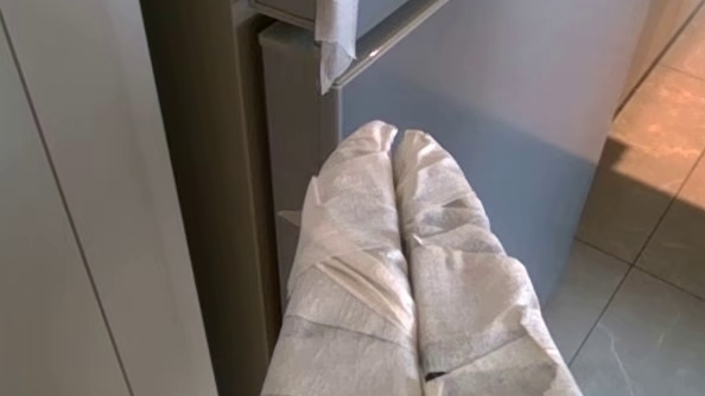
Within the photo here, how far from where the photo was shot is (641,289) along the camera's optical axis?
1257mm

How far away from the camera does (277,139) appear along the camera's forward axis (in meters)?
0.399

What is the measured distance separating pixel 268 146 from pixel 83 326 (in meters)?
0.133

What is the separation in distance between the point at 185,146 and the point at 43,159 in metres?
0.110

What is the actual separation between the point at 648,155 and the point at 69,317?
4.267 ft

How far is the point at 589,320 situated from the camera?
3.986 ft

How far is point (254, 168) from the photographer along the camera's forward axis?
1.366ft

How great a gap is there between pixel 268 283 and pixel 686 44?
1510 mm

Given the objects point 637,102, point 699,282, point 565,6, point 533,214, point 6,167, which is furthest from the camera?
point 637,102

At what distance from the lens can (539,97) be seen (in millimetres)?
656

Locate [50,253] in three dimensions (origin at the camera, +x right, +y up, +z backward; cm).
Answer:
(-13.8, -2.5, -34.6)

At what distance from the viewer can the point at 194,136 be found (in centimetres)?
41.4

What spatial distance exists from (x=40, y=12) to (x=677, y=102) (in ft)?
4.955

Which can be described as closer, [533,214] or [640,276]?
[533,214]

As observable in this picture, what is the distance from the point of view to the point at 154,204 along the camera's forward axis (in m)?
0.404

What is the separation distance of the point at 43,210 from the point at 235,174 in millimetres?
115

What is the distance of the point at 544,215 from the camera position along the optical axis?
885mm

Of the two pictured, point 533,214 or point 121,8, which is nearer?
point 121,8

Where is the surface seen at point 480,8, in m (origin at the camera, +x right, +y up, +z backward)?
(0.073, 0.111, -0.455)

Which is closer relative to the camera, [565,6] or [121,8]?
[121,8]

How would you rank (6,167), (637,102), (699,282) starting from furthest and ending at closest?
1. (637,102)
2. (699,282)
3. (6,167)

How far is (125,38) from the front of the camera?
333mm

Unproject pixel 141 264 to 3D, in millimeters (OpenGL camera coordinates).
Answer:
(-116, -36, -416)
